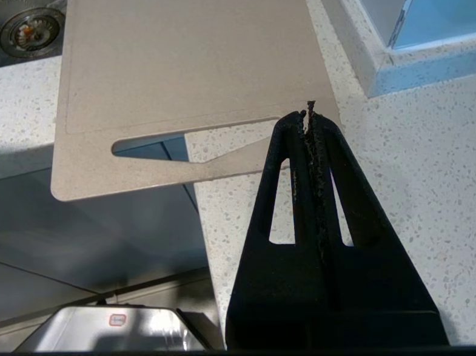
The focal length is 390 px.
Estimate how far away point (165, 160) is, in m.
0.344
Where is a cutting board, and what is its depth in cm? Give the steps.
Location: (191, 58)
Edge pixels: (62, 60), (322, 60)
Apparent size = 322 − 62 = 260 px
Real size ≈ 25.2 cm
Depth = focal length × real size / apparent size = 390 × 25.2 / 260 = 37.8 cm
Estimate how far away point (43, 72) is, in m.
0.385
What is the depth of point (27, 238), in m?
0.550
